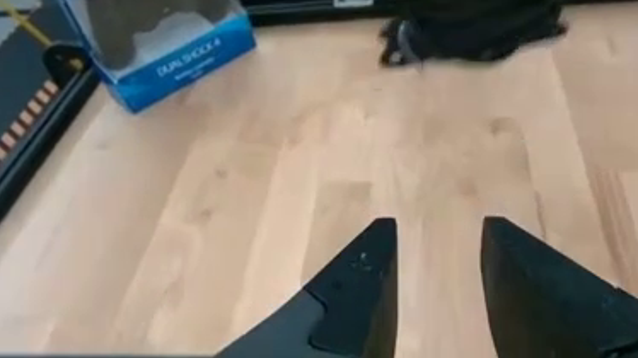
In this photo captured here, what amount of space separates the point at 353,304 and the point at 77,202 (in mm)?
527

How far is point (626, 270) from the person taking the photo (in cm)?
38.0

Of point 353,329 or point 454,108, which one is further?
point 454,108

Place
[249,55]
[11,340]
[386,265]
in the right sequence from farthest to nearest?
[249,55] → [11,340] → [386,265]

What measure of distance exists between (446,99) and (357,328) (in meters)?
0.511

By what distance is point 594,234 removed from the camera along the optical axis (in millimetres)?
406

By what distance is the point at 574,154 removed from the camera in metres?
0.465

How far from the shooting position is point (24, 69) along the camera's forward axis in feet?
7.990

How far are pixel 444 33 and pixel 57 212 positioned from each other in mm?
433

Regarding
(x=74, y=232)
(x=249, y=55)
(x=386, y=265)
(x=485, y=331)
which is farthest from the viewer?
(x=249, y=55)

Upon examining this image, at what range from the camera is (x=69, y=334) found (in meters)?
0.443

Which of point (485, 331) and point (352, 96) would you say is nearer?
point (485, 331)

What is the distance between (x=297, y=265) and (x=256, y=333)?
38.2 centimetres

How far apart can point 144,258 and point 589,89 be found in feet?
1.451

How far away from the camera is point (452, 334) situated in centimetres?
37.7

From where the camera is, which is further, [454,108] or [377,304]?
[454,108]

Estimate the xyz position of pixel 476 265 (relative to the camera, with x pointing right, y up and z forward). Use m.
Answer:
(0.120, -0.065, 0.409)

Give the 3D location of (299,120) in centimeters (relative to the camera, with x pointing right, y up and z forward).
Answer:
(-1.8, 6.1, 57.1)

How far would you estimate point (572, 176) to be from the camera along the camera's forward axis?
1.473 feet

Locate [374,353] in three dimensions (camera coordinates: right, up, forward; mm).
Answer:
(8, -23, 75)

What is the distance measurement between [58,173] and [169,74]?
15.2 cm

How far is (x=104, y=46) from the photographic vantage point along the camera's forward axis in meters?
0.597

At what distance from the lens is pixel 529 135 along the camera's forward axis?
49.3 centimetres
